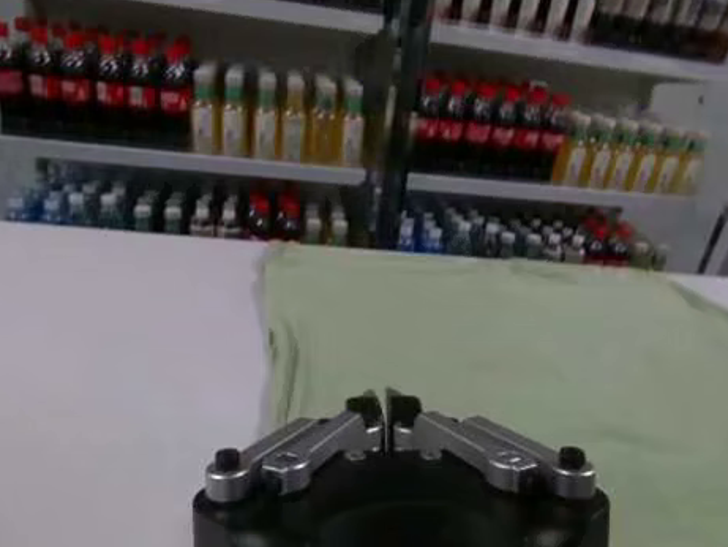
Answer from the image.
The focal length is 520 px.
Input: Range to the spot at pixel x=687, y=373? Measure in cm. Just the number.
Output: 49.3
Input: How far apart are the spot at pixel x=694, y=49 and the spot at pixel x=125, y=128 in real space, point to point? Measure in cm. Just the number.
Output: 150.2
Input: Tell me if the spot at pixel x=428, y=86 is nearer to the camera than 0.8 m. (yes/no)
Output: no
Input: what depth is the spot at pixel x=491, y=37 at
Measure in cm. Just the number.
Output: 126.7
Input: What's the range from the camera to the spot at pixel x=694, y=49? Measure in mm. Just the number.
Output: 1411
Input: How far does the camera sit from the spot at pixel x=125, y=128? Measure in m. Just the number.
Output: 1.224
